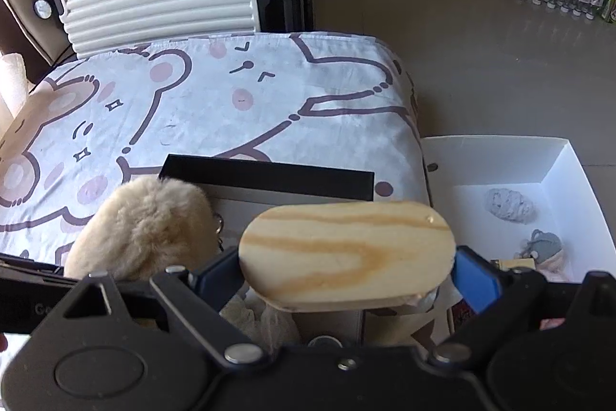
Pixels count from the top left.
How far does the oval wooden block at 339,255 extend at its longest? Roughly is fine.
8 cm
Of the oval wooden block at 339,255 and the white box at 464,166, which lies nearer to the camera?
the oval wooden block
